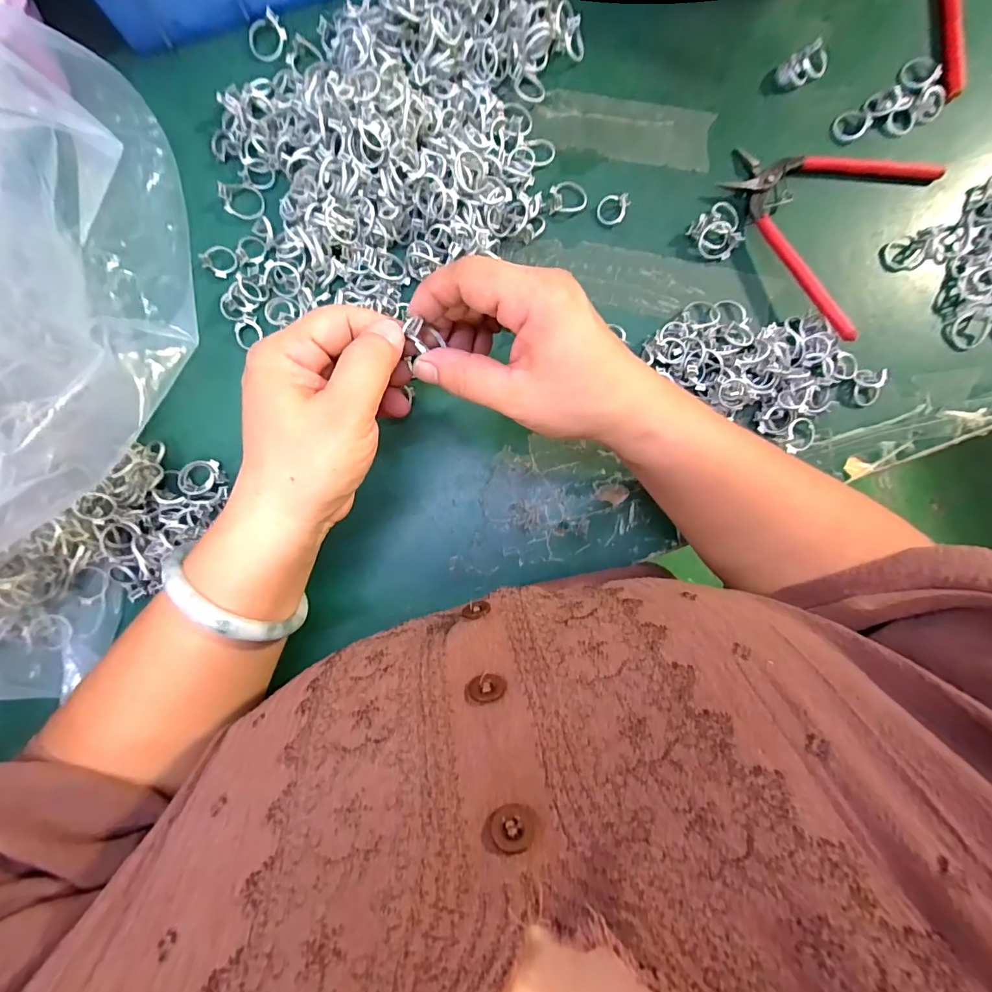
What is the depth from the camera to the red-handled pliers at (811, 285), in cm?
31.1
